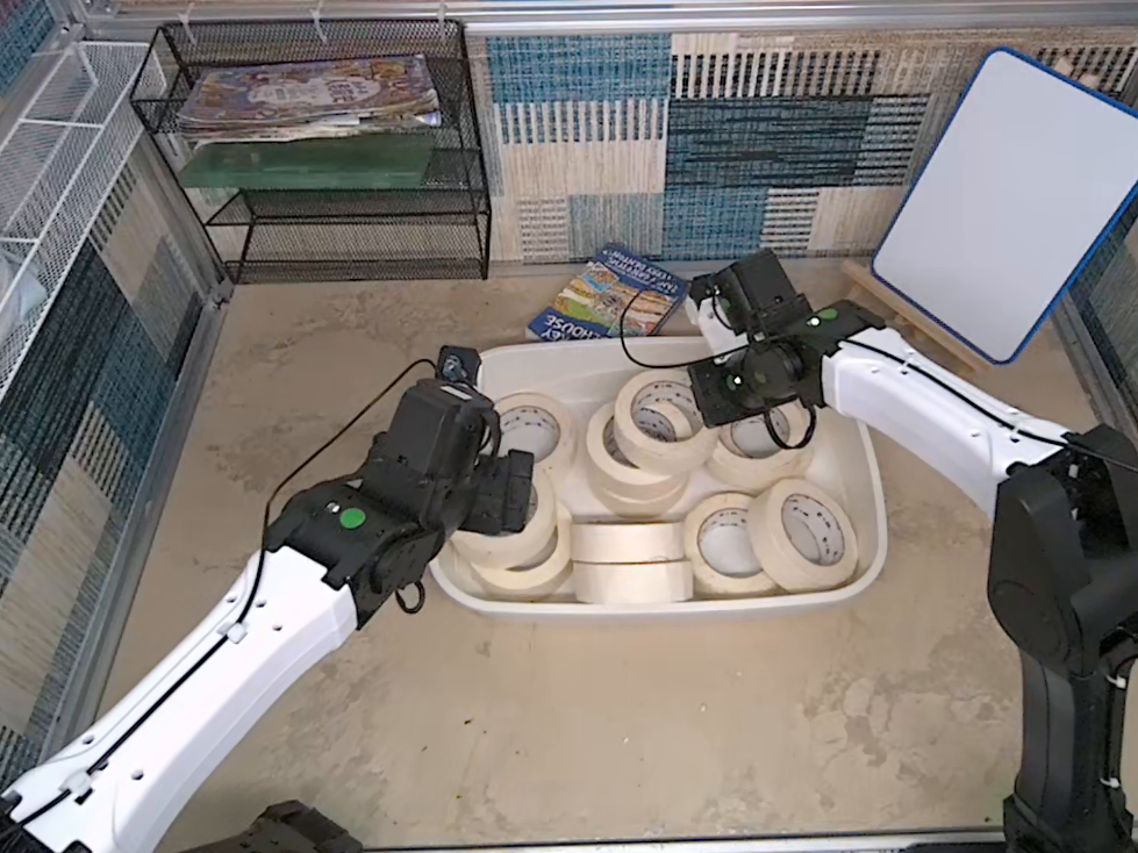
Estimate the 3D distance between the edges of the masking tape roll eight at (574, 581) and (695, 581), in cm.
11.7
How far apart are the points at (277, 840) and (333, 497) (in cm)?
27.0
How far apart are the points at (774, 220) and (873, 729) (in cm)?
67.2
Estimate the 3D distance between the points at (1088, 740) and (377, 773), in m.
0.601
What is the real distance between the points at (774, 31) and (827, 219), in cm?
30.3
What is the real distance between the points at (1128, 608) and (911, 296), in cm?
58.0
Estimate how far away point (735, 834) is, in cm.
79.1
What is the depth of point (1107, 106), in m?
0.877
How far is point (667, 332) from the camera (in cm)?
116.3
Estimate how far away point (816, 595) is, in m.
0.864
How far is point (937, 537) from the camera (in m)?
0.969
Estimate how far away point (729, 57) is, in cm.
104.2
